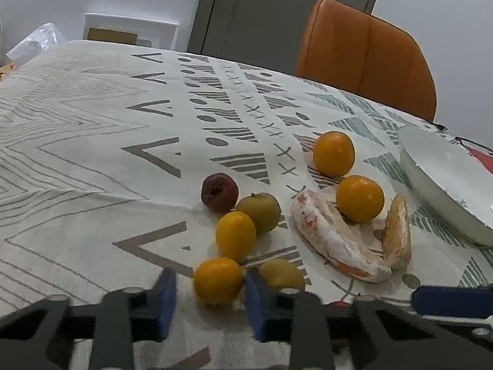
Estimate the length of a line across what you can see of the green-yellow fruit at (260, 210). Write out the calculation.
Actual size ≈ 2.5 cm
Opposite edges: (248, 196), (275, 226)
Size in pixels = √((275 − 248)² + (226 − 196)²) = 40 px
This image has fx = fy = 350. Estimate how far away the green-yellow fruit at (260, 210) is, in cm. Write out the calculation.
Distance = focal length × actual size ÷ size in pixels = 350 × 2.5 ÷ 40 = 21.9 cm
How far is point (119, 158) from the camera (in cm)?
23.3
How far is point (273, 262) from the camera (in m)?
0.172
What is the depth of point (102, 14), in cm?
140.4
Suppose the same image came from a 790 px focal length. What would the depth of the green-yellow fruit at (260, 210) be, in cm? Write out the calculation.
Distance = focal length × actual size ÷ size in pixels = 790 × 2.5 ÷ 40 = 49.4 cm
